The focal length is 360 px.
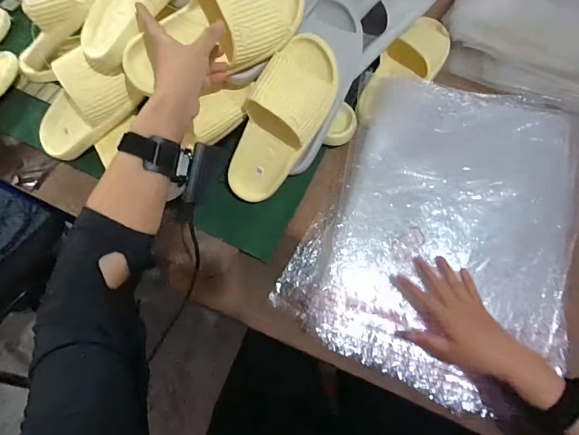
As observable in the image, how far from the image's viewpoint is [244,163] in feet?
1.774

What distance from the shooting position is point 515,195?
1.655 feet

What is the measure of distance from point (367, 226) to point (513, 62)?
0.446m

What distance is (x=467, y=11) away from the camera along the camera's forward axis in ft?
2.129

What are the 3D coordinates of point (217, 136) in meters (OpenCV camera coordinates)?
(-0.103, -0.119, 0.524)

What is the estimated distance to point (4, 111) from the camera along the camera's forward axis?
2.164 feet

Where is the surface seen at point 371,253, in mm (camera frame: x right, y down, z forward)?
(117, 49, 498)

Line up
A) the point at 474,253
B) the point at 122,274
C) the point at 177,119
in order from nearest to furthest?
the point at 122,274 → the point at 177,119 → the point at 474,253

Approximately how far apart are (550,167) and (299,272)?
40.2 cm

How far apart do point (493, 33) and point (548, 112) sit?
0.220 metres

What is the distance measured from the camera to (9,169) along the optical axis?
0.658 m

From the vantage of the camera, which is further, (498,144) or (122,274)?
(498,144)

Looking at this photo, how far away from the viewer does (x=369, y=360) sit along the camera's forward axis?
48.6cm

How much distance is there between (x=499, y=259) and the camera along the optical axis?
18.97 inches

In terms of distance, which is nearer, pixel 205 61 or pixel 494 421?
pixel 205 61

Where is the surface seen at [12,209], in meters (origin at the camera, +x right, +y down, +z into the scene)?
(-0.570, -0.018, 0.776)

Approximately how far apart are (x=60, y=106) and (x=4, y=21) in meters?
0.292

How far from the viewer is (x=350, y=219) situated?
0.510 m

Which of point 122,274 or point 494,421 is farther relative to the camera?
point 494,421

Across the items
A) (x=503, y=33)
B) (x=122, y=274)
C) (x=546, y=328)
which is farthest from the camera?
(x=503, y=33)

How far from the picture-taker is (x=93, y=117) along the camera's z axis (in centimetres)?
53.7

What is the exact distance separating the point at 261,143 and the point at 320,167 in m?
0.115

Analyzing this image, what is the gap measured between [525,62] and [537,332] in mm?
485
